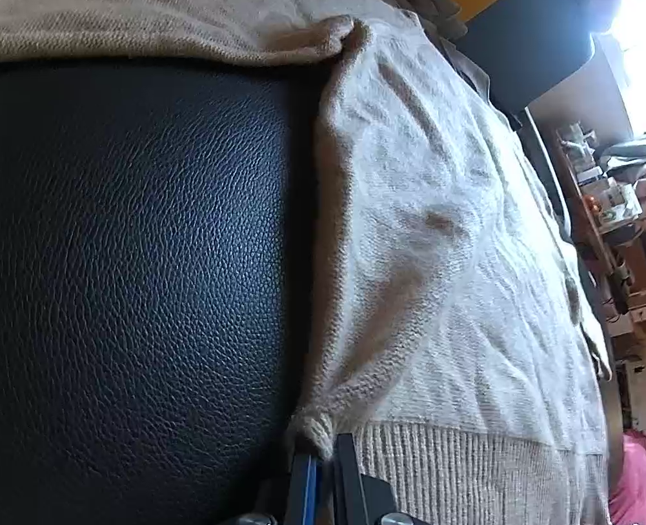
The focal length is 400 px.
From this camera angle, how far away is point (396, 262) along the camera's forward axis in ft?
0.588

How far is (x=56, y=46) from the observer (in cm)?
9.9

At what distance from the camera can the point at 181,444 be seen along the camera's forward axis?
0.095m

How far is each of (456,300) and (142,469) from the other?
0.178 metres

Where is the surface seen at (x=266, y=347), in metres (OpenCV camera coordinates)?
(-0.018, 0.027, 0.127)

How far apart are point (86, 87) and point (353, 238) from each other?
0.396 ft

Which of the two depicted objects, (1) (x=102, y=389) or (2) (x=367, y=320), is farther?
(2) (x=367, y=320)

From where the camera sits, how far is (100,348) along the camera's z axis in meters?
0.090

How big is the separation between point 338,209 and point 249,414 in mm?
93

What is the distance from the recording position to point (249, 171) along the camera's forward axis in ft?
0.495

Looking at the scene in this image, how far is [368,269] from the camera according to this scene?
6.60 inches

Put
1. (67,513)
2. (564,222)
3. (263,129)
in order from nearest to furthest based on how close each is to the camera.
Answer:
(67,513), (263,129), (564,222)

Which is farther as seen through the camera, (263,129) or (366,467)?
(263,129)

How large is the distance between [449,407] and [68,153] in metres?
0.189

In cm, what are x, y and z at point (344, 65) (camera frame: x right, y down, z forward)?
(1.2, -11.8, 21.5)

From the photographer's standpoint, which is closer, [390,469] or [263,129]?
[390,469]

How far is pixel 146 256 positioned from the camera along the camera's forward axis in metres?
0.109

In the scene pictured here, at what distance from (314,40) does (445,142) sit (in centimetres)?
13.0

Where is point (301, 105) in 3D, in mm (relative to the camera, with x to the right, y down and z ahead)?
(-11, -81, 192)

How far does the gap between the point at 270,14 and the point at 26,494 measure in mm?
239

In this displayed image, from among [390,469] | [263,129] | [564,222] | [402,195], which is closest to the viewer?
[390,469]

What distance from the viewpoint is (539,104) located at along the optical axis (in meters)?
1.304

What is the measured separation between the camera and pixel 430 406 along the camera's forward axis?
6.58 inches
